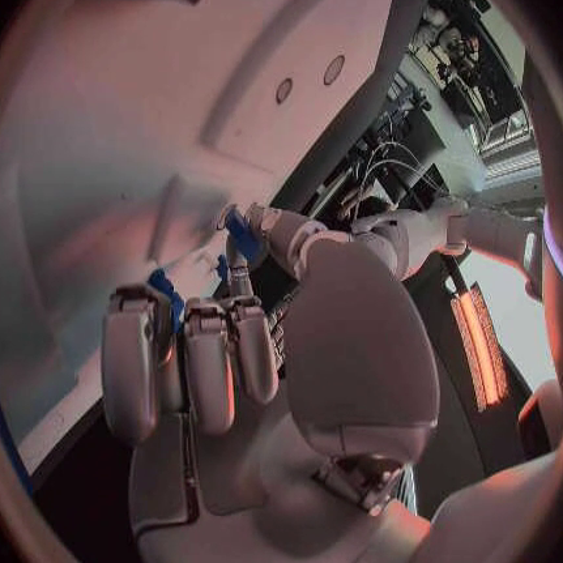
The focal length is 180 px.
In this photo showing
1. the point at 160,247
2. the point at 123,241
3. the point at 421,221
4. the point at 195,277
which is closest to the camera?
the point at 123,241

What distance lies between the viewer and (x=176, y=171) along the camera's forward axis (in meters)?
0.072

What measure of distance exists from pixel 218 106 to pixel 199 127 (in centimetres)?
1.2

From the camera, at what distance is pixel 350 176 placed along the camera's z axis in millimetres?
1221

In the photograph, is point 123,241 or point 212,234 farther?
point 212,234

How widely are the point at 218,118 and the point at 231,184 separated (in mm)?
52

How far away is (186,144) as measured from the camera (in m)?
0.066

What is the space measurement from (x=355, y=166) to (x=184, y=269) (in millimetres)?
1333

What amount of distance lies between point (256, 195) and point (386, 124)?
1307 millimetres

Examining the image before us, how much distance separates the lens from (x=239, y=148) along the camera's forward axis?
3.57 inches

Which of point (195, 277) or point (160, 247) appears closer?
point (160, 247)

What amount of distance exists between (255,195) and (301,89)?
89 millimetres

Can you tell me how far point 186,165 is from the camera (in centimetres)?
7.5

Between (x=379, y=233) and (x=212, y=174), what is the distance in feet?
0.849

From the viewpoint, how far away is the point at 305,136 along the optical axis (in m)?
0.151

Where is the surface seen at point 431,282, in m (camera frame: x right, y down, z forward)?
(2.225, 0.020, 2.046)

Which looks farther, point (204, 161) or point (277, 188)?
point (277, 188)

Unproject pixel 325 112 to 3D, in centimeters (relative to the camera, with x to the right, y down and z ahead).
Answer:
(4.6, -13.7, 14.3)

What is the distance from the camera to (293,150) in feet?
0.514

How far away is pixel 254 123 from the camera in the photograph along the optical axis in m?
0.083

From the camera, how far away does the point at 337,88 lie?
0.390 feet

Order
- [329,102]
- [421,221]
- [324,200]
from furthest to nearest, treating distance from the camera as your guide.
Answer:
1. [324,200]
2. [421,221]
3. [329,102]

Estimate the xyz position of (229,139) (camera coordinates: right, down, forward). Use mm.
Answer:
(-27, -60, 78)
